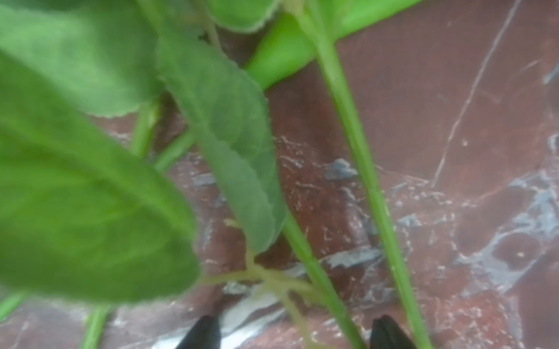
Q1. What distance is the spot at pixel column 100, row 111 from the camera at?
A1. about 6.9 cm

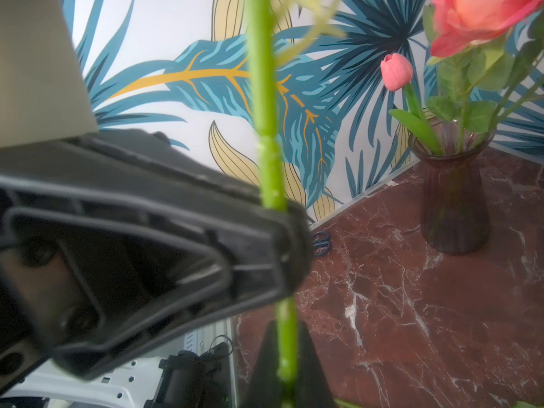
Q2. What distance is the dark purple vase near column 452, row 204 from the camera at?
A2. about 34.6 cm

